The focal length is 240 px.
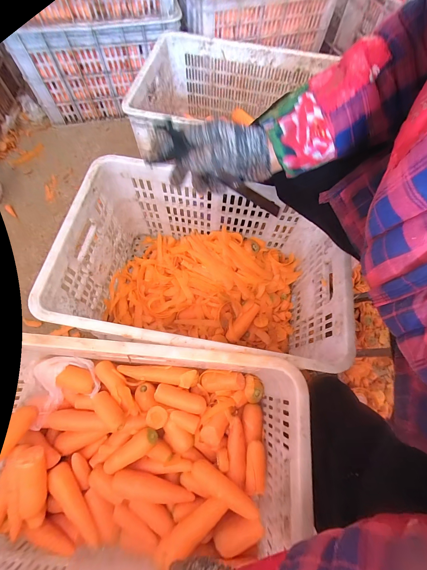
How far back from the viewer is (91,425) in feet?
1.569

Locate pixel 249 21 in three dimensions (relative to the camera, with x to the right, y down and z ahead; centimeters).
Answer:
(11.4, -84.5, 78.1)

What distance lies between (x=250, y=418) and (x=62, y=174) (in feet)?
3.023

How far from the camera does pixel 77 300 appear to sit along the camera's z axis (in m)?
0.498

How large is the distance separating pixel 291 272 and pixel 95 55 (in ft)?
2.824

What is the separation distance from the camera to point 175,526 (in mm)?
428

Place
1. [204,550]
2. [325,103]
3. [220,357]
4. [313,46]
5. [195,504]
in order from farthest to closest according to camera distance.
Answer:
[313,46] > [195,504] > [204,550] > [220,357] > [325,103]

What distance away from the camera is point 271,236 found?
2.124ft

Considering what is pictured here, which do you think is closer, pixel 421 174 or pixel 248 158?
pixel 421 174

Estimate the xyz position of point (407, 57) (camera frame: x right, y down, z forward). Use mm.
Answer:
(187, -220, 235)

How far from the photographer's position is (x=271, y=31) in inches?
32.45

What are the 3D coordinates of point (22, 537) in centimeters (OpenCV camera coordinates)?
(-34.8, 46.0, 44.3)

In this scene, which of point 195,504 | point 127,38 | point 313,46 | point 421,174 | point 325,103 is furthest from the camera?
point 313,46

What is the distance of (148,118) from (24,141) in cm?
60.8

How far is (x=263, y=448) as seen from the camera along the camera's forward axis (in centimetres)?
43.9

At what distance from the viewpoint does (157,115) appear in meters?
0.553

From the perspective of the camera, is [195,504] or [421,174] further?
[195,504]

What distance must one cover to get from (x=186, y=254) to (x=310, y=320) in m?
0.345

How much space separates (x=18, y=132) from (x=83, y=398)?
964mm

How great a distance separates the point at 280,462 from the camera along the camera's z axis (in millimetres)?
376

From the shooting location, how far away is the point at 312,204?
1.364ft

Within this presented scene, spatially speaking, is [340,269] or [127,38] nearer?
[340,269]

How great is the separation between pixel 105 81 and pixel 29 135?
0.341 metres
